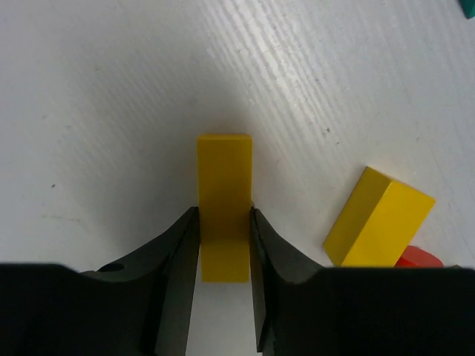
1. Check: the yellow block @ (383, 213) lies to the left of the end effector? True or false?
False.
